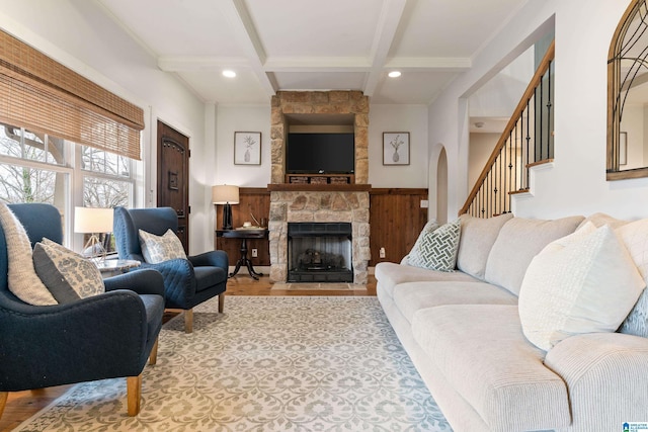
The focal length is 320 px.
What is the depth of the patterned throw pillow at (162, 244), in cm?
263.0
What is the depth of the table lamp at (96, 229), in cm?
217.6
